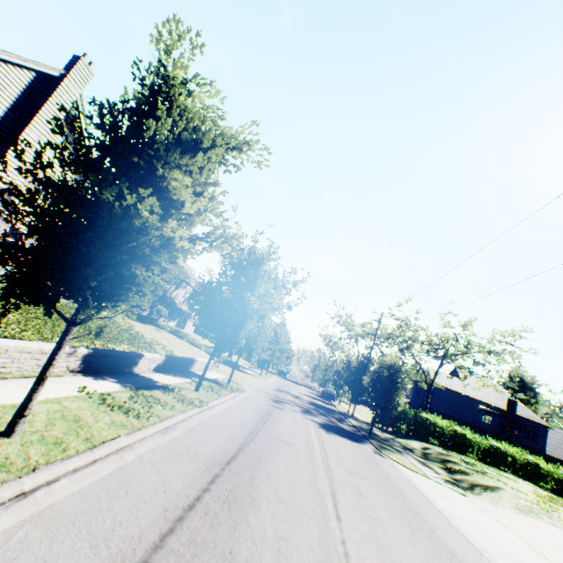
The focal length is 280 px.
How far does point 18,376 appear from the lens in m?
6.59

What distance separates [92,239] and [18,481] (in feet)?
11.1

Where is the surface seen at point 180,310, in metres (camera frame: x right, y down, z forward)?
(-16.47, 4.68, 46.03)

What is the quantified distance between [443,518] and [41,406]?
1166 cm

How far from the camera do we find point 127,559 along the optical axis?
3.20 metres

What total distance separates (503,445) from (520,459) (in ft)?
7.23

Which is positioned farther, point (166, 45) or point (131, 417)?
point (131, 417)

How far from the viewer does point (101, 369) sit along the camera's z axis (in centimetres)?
955

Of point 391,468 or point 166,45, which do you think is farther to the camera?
point 391,468

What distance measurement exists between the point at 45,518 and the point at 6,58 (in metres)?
18.6

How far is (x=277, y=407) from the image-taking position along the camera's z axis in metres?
17.4

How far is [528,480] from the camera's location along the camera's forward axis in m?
28.8

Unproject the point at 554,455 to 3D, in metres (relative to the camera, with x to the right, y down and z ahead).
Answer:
(36.51, 23.22, 37.62)

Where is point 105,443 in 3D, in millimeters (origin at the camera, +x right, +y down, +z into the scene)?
(-3245, 2986, 5180)

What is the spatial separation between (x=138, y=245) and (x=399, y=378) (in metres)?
22.1

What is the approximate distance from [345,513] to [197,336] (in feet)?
149

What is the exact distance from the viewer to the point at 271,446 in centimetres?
930

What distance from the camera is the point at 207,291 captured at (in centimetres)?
1277

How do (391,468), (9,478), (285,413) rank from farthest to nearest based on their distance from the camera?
(285,413), (391,468), (9,478)

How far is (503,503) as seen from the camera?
14703mm

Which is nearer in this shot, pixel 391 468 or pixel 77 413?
pixel 77 413

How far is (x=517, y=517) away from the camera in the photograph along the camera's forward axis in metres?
12.7

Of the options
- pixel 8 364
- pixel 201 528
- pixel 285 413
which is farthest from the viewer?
pixel 285 413
